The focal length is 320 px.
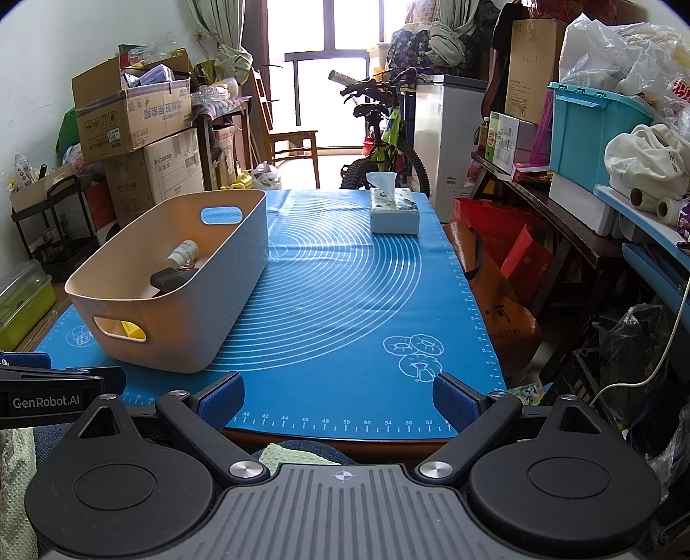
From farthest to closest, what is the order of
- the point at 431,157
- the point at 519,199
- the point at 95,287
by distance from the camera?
the point at 431,157 > the point at 519,199 > the point at 95,287

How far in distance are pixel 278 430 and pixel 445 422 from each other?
0.16m

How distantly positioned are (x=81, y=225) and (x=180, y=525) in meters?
1.48

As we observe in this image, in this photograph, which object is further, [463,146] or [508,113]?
[463,146]

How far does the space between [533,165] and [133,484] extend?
46.99 inches

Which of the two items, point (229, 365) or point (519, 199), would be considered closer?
point (229, 365)

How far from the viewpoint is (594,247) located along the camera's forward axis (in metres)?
0.57

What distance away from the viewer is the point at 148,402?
301 millimetres

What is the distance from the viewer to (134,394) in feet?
1.01

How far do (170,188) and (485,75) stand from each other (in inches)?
82.62

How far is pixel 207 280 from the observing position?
304mm

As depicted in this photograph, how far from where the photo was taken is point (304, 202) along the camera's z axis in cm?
75.3

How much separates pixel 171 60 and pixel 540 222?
1662mm

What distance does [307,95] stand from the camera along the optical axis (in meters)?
2.84

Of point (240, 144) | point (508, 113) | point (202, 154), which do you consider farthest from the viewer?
point (240, 144)

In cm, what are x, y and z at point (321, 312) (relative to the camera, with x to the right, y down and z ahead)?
(-3.2, 1.4, 42.6)

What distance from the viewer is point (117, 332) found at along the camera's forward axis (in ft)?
1.20

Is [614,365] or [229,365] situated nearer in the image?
[229,365]

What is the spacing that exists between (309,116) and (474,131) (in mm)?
2211

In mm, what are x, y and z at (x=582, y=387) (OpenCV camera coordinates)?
(512, 182, 539)

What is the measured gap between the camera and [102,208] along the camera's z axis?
3.389ft

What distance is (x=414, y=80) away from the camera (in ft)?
4.46

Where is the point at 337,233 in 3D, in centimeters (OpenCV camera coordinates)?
(-1.6, -13.4, 61.6)
